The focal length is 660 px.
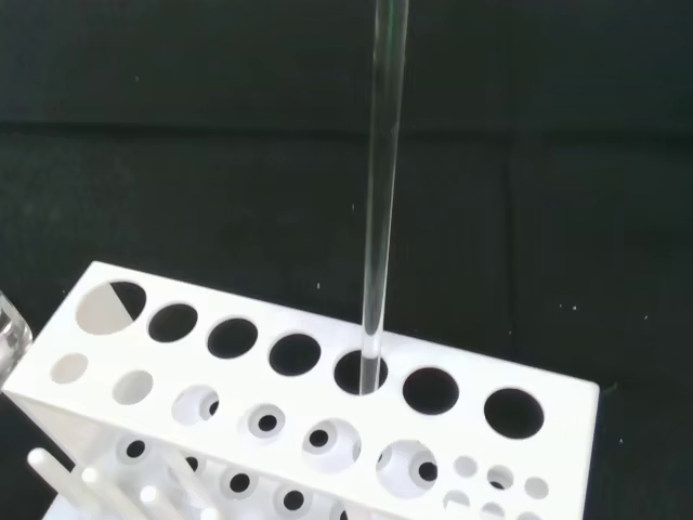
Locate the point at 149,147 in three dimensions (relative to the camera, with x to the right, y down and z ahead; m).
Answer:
(-0.149, -0.085, 0.498)

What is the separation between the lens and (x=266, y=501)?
0.31 meters

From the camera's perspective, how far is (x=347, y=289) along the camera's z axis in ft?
1.31

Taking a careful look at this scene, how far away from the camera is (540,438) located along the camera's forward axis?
0.780 feet

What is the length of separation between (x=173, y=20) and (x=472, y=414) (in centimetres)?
50.1

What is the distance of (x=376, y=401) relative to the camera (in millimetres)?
252

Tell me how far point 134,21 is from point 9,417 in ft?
1.29

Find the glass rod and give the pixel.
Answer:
(381, 195)

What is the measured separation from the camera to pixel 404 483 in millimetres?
313

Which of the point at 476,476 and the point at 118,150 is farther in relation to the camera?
the point at 118,150

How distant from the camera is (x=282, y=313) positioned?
0.28m

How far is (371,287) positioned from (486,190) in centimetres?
23.5

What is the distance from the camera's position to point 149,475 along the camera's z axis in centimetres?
32.8

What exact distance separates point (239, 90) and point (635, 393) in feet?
1.20

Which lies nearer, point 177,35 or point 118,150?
point 118,150

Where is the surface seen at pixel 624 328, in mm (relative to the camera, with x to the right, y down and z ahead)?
(151, 37, 368)

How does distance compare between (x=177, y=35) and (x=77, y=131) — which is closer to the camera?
(x=77, y=131)

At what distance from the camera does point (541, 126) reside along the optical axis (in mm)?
478
